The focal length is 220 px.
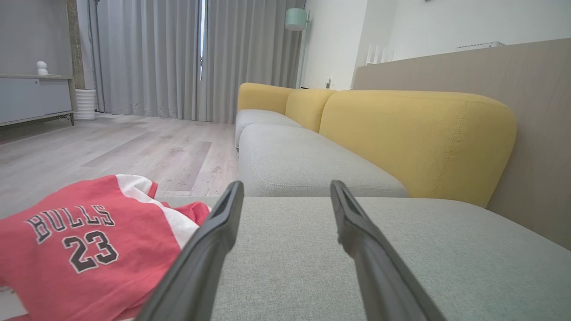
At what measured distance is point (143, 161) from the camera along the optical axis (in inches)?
60.61

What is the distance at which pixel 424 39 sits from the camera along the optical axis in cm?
149.1

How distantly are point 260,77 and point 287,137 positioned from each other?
8.837 feet

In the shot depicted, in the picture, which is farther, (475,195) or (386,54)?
(386,54)

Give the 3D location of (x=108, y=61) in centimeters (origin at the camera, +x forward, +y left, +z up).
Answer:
(293.4, 248.1, 152.6)

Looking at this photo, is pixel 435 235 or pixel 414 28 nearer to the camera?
pixel 435 235

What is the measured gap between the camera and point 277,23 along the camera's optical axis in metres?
3.259

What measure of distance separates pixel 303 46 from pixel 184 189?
301.3 cm

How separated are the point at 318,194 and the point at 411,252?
1.162ft

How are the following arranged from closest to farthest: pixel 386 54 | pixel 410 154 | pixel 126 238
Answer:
1. pixel 126 238
2. pixel 410 154
3. pixel 386 54

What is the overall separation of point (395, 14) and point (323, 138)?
135.9 cm

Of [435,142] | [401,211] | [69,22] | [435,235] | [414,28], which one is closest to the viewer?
[435,235]

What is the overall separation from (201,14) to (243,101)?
152.4 cm

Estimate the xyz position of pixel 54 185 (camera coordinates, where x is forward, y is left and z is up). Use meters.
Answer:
(1.080, 1.204, -0.078)

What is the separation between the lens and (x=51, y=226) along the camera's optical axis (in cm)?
15.4

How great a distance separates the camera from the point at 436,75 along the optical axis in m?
1.097

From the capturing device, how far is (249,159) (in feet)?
2.878

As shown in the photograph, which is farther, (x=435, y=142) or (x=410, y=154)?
(x=410, y=154)

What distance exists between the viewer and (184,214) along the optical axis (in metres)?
0.278

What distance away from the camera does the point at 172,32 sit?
9.886ft

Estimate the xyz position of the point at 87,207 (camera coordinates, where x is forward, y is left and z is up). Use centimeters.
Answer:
(18.7, 17.6, -3.3)

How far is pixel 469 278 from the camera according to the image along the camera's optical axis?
29.1cm

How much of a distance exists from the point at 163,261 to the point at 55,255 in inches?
3.25
